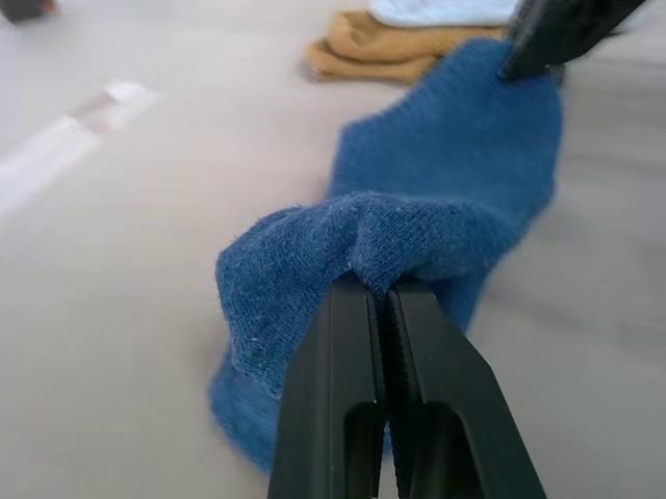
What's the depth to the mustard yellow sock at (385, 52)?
25.8 cm

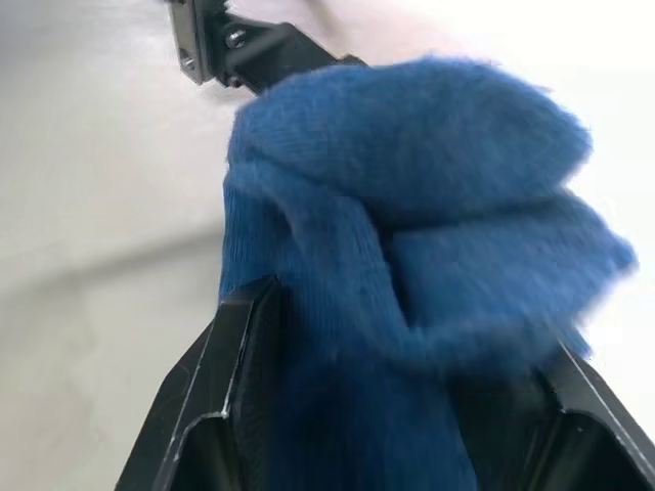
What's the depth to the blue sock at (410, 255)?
7.0 cm

